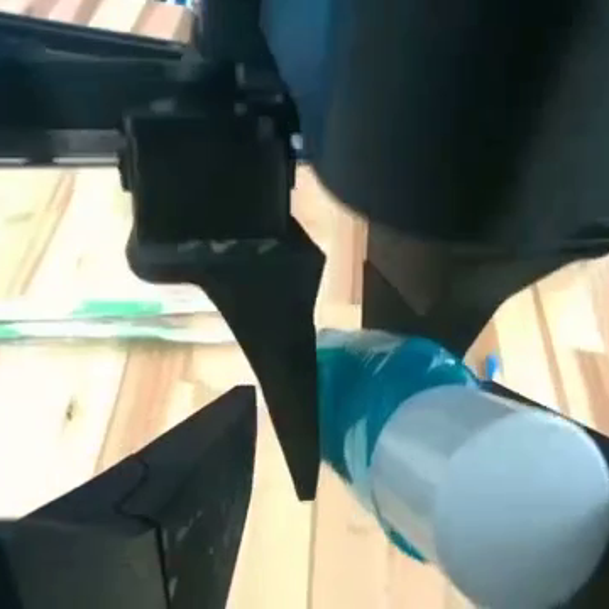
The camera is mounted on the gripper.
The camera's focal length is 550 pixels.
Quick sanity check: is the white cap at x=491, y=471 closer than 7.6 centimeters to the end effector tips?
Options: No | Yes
Yes
